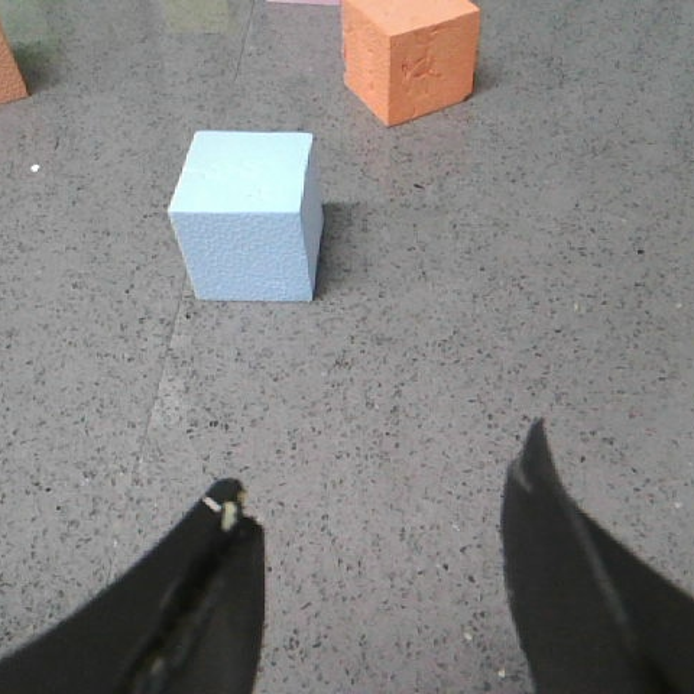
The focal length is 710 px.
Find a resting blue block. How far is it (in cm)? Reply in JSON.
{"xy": [246, 203], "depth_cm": 31.9}
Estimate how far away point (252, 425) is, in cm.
31.3
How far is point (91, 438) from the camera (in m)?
0.31
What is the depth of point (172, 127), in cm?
45.8
